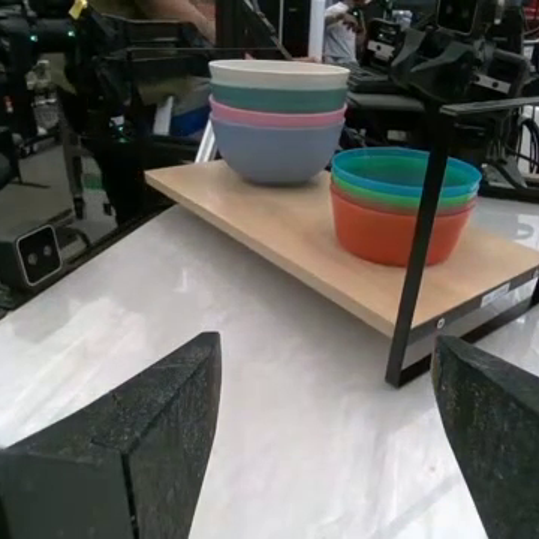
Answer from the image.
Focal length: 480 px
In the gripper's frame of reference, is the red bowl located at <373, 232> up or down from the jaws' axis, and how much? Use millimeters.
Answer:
down: 48 millimeters
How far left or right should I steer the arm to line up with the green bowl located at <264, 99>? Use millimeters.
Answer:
left: 31 millimeters
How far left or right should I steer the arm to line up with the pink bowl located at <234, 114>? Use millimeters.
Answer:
left: 62 millimeters
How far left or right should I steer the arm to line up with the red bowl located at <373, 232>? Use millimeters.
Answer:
right: 59 millimeters
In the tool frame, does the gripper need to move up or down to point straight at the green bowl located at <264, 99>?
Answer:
up
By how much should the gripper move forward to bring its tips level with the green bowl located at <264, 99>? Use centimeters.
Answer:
40.6 centimeters
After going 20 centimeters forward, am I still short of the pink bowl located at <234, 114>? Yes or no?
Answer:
yes
